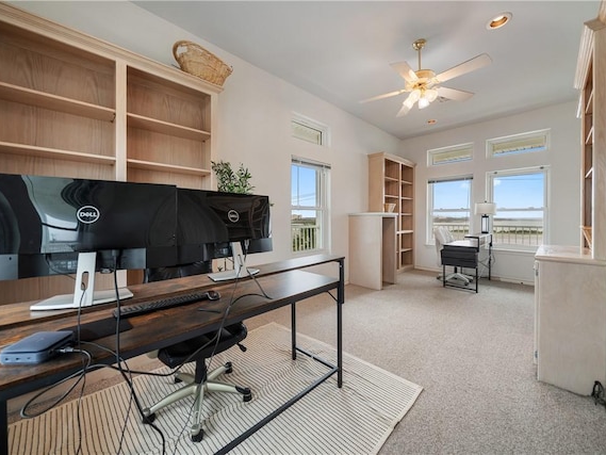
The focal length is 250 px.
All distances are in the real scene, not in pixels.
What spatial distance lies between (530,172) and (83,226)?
6.12 metres

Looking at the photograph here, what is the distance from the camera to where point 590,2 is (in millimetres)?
2109

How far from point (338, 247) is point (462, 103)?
3.10 metres

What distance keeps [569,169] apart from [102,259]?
20.1 ft

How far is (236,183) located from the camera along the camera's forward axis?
8.43 ft

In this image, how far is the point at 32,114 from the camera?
70.3 inches

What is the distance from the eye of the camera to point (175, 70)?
7.02ft

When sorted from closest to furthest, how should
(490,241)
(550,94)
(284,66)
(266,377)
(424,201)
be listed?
(266,377) < (284,66) < (550,94) < (490,241) < (424,201)

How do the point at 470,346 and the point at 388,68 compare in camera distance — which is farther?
the point at 388,68

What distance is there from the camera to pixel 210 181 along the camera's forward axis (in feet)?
8.18

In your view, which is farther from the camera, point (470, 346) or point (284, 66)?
point (284, 66)

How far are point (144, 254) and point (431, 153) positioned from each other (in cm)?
604

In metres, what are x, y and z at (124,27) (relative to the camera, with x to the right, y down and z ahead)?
(-1.58, -1.76, 2.19)

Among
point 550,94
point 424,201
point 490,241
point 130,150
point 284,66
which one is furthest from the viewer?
point 424,201

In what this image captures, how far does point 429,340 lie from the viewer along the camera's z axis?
2.44 m

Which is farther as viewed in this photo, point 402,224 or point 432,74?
point 402,224

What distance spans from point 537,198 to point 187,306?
579 centimetres

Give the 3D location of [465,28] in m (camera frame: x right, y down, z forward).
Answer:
(1.58, -1.94, 2.43)

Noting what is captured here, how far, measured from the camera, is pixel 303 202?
386cm

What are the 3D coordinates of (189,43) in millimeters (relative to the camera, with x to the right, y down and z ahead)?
(-998, -1609, 2179)

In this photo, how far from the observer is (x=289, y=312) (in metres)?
3.19

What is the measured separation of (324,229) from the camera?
4.20 m

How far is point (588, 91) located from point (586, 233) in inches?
49.2
